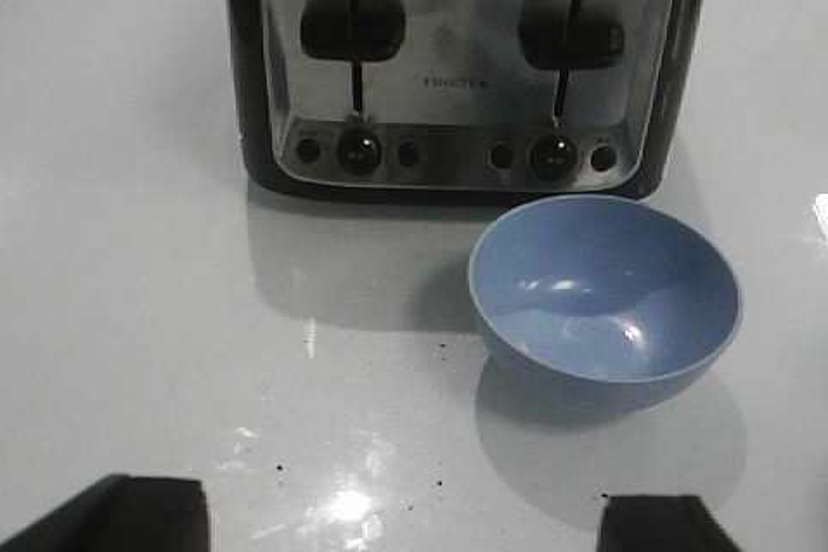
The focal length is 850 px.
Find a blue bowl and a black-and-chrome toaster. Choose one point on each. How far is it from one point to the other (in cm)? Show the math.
Blue bowl: pixel (608, 303), depth ≈ 48.0 cm
Black-and-chrome toaster: pixel (489, 87), depth ≈ 47.9 cm
Gap in the image plane ≈ 13.9 cm
Depth gap = 48.0 - 47.9 = 0.1 cm
Total distance = √(gap in the image plane² + depth gap²) = √(13.9² + 0.1²) = 13.9 cm
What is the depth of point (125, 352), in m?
0.46
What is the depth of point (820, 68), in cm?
66.6
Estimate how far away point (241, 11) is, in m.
0.46
